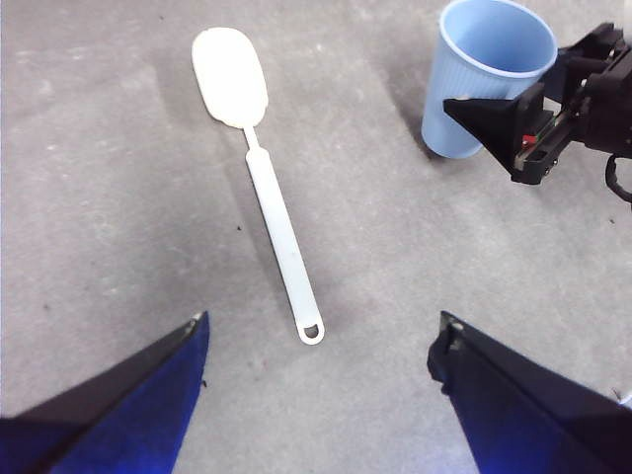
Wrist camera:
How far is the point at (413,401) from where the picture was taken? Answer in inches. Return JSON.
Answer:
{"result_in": 3.3}
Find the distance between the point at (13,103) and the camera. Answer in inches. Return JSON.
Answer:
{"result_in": 15.1}
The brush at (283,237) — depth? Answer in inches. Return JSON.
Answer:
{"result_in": 14.1}
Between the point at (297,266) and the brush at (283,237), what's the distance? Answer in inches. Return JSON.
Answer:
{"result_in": 1.1}
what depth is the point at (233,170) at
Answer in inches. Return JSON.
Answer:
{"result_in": 15.3}
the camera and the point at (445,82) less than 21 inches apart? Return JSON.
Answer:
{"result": true}
